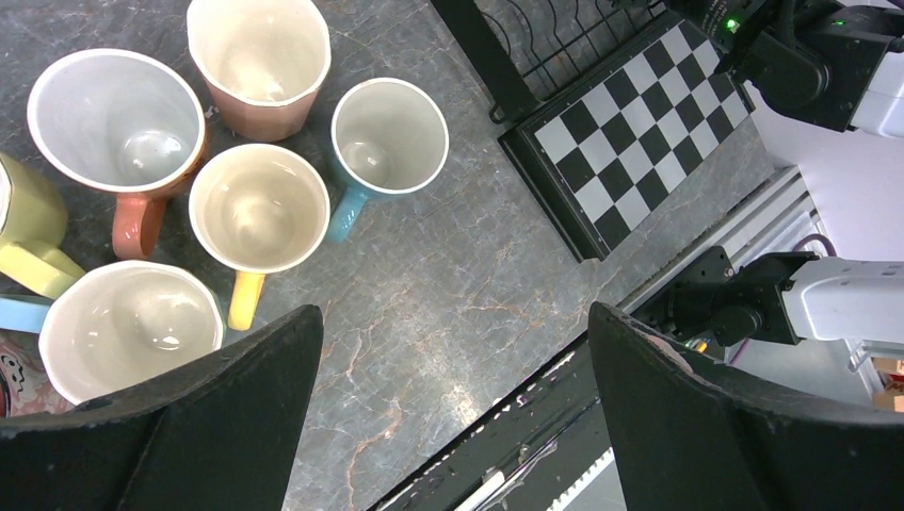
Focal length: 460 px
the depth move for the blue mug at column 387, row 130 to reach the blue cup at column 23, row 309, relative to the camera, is closer
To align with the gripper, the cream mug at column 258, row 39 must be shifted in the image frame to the right.
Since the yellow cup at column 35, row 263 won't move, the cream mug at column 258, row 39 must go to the left in the image to meet it.
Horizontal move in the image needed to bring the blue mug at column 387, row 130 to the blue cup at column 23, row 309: left.
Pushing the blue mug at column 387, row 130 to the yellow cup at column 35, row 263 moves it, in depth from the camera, closer
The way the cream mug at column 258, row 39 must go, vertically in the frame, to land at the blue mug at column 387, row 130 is down.
